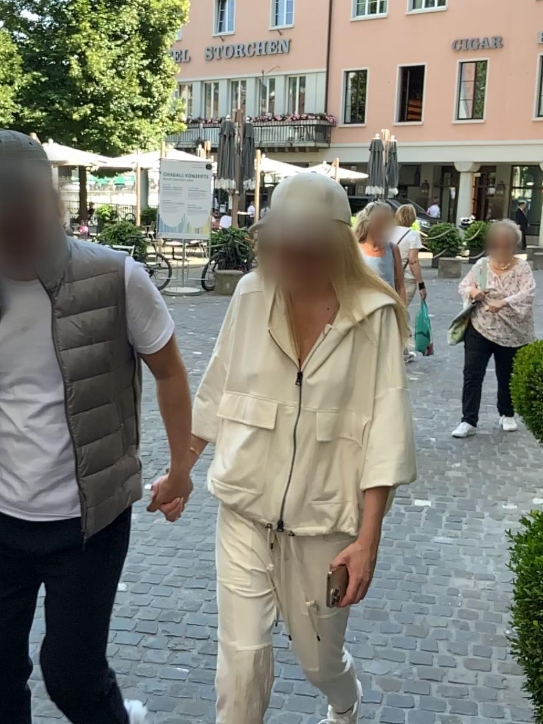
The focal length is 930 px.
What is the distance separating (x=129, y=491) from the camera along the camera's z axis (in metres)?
2.10

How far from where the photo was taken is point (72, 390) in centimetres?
197

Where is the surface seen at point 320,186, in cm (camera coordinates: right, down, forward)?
(11, -38, 202)

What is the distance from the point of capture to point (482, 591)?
398 cm

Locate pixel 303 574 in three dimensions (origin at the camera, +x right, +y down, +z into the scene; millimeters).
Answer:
(75, 498, 2210)

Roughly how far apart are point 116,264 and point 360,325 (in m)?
0.57

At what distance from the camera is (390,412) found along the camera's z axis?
6.93ft

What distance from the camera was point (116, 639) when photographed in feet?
11.2

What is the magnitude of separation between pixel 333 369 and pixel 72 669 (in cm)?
92

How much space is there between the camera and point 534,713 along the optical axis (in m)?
1.64

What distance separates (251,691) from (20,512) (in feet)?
2.22

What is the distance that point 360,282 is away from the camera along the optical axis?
2.15 metres

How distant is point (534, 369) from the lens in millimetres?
4096

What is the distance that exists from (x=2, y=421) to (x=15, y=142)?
62 centimetres

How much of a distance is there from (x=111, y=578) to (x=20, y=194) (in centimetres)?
90

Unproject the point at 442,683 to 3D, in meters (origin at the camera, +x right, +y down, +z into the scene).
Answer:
(0.58, 1.09, 3.22)

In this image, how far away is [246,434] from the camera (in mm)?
2207
